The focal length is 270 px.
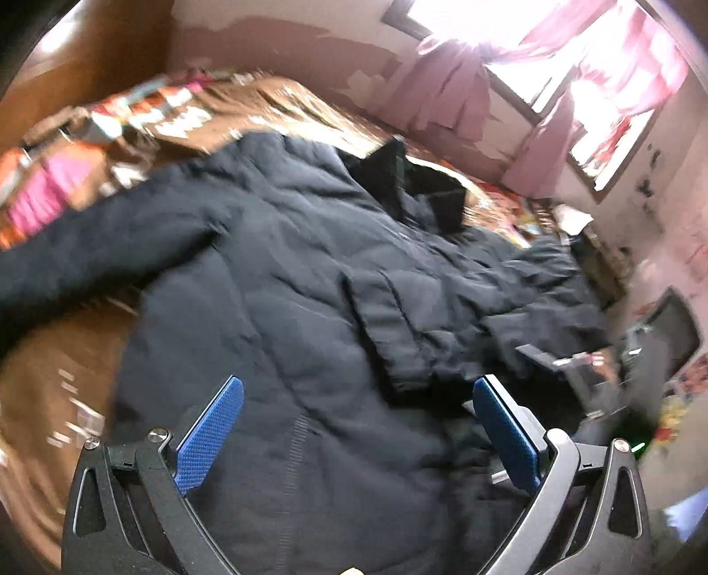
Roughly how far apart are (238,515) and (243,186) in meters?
0.25

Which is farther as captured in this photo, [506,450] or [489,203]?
[489,203]

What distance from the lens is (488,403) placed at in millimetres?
90

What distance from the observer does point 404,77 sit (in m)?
0.80

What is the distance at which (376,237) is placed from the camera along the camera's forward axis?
0.937 feet

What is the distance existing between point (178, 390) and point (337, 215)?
0.22m

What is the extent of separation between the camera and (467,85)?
0.81 metres

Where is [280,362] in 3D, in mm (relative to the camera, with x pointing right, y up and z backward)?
(-41, -42, -145)

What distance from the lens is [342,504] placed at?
0.11 meters

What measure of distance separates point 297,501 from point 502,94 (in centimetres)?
143.2

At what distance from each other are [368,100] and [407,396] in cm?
110.7

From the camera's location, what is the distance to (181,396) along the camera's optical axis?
10.3cm

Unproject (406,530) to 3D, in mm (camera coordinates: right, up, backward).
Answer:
(30, -140, -109)

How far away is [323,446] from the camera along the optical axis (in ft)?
0.41

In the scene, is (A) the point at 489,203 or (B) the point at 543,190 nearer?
(A) the point at 489,203

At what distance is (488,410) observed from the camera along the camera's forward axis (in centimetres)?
9.0

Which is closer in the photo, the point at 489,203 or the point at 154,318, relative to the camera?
the point at 154,318

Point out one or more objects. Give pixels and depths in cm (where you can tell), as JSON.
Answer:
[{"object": "colourful quilt", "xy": [51, 177]}, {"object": "black collar", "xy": [416, 177], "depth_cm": 46.3}, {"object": "large dark navy padded jacket", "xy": [310, 274], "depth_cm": 20.3}, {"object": "bright window", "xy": [480, 17]}, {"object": "brown patterned cover", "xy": [273, 110], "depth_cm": 55.0}]
